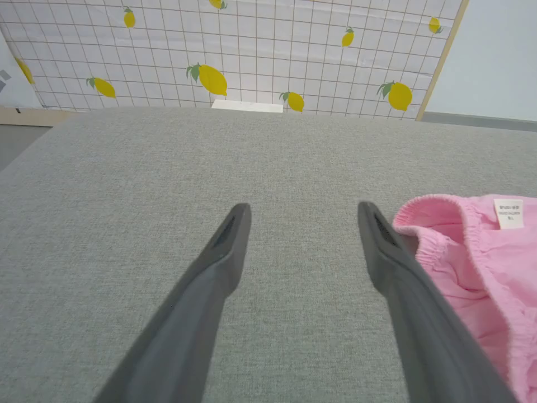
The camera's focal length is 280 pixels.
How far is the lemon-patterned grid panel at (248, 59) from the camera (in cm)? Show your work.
Actual span: about 113.9 cm
Edges: (21, 59), (439, 59)
Span in the image = 439 - 21 = 418 px
Depth = focal length * actual span / span in the image = 280 * 113.9 / 418 = 76.3 cm
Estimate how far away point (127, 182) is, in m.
0.249
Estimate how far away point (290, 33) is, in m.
0.697
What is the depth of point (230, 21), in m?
0.677
